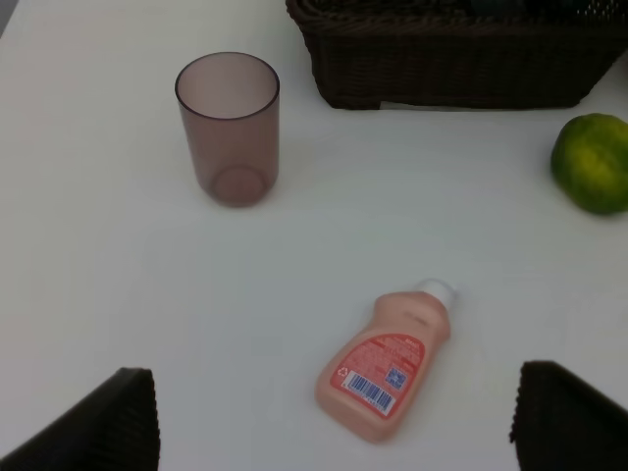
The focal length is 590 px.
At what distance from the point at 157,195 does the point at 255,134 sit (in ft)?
0.38

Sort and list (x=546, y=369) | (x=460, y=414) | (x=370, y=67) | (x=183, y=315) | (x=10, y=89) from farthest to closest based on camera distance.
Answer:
(x=10, y=89) > (x=370, y=67) > (x=183, y=315) > (x=460, y=414) > (x=546, y=369)

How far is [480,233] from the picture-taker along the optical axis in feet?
1.51

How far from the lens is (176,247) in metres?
0.44

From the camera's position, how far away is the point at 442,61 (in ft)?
1.57

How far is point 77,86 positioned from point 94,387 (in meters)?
0.28

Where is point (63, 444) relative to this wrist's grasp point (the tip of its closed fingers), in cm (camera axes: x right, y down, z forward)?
(-4.2, 0.1, -3.4)

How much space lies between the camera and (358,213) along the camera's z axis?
1.533ft

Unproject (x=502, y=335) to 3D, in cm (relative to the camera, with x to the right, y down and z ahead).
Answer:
(12.7, 6.6, 41.2)

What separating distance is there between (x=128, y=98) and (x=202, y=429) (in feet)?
1.00

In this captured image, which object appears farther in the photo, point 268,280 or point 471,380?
point 268,280

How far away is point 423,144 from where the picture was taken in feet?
1.68

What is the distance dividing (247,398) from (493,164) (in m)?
0.28

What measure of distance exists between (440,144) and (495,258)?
0.12 m

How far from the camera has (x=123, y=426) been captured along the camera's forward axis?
10.4 centimetres

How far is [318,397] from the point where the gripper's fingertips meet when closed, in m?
0.25

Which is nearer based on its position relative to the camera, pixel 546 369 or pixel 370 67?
pixel 546 369

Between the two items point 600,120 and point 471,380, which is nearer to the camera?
point 471,380

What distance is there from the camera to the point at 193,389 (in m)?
0.38

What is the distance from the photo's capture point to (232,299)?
1.370ft

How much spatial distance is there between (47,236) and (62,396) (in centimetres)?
12.7

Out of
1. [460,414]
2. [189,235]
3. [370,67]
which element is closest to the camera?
[460,414]

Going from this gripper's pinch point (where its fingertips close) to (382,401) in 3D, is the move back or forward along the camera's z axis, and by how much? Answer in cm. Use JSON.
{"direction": "forward", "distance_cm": 22.6}

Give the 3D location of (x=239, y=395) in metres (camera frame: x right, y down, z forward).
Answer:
(-0.050, 0.099, 0.378)

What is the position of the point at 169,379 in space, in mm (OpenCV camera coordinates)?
(-95, 89, 382)

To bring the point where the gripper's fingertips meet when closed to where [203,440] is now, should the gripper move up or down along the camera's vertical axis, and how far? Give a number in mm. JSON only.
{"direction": "down", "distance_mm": 91}

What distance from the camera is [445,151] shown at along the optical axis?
50.9cm
